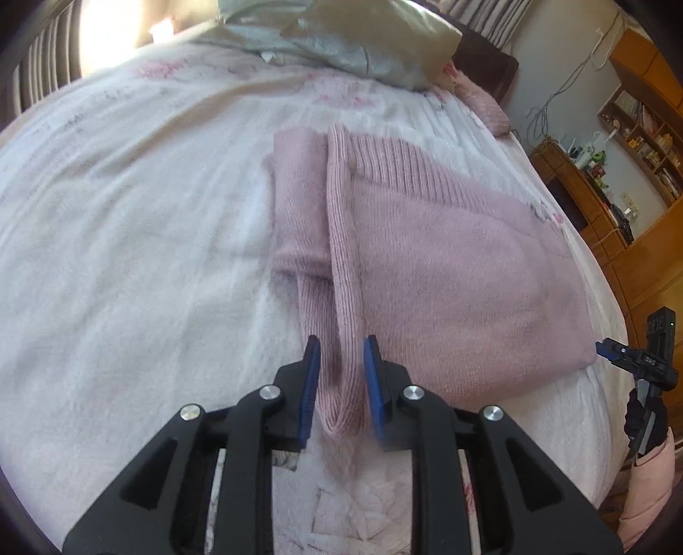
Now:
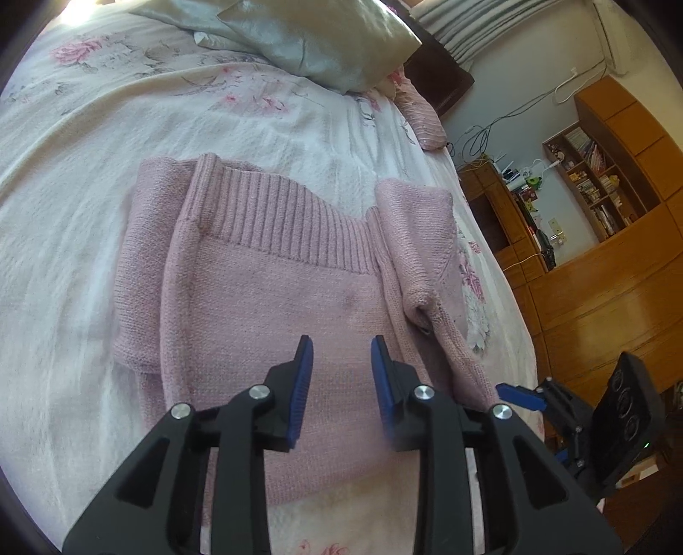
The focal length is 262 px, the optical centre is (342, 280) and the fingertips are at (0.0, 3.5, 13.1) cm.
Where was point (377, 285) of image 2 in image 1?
[494, 221]
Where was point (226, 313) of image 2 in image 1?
[382, 230]
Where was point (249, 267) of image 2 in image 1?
[392, 199]
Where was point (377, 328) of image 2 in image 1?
[503, 252]
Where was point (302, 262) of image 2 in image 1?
[432, 199]
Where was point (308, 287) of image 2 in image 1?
[441, 217]
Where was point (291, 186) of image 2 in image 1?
[410, 146]
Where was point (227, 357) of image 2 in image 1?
[388, 261]
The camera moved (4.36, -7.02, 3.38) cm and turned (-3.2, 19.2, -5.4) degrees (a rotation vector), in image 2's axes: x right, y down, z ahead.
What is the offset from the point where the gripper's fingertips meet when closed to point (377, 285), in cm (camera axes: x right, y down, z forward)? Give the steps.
Match in image 1: (494, 221)
Lens distortion: too large to triangulate
Estimated depth ~ 24.2 cm
Right of the camera = (x - centre x) * depth / focal length = (377 - 342) * 24.2 / 262 = 3.2 cm
Down from the camera = (y - centre y) * depth / focal length = (285 - 280) * 24.2 / 262 = 0.5 cm
Offset = (right, down, depth) - fingertips = (3.2, 0.5, 24.2) - (0.0, 3.5, 13.1) = (3.2, -3.0, 11.1) cm
Between the fingers? no
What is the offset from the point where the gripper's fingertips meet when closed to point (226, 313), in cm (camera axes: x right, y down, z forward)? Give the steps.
Match in image 1: (382, 230)
Lens distortion: small
With the camera's turn undone = (382, 230) rotated by (3.2, -19.2, 5.4) degrees = (299, 214)
Disparity in y = 214 - 313 = -99 px
Pixels from centre = 214 - 280 = -66 px
Depth = (focal length * move down - pixels from centre * move ahead) / disparity = (262 * (-7.02) - (-66) * 3.38) / (-99) = (-1839.24 - (-223.08)) / (-99) = -1616.16 / (-99) = 16.3 cm
Right of the camera ~ -7.8 cm
Down from the camera ~ 2.2 cm
Offset = (right, down, depth) - fingertips = (-7.8, 2.2, 16.3) - (0.0, 3.5, 13.1) = (-7.8, -1.3, 3.2) cm
Between the fingers? no
